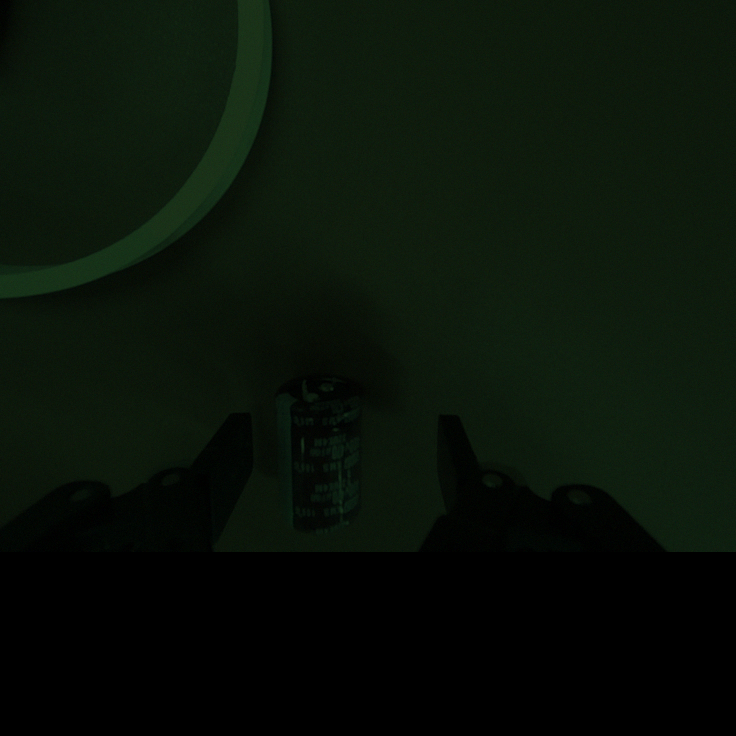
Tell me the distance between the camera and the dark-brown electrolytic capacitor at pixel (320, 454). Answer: 147 millimeters
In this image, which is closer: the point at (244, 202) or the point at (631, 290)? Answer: the point at (244, 202)
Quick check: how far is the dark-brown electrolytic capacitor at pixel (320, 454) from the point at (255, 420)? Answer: 35 millimeters
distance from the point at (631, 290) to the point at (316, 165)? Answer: 136 millimeters
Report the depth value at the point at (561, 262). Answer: 175 millimeters
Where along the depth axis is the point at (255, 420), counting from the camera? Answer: 169 millimeters
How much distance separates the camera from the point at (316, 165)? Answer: 157 millimeters
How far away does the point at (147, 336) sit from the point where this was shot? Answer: 159 millimeters
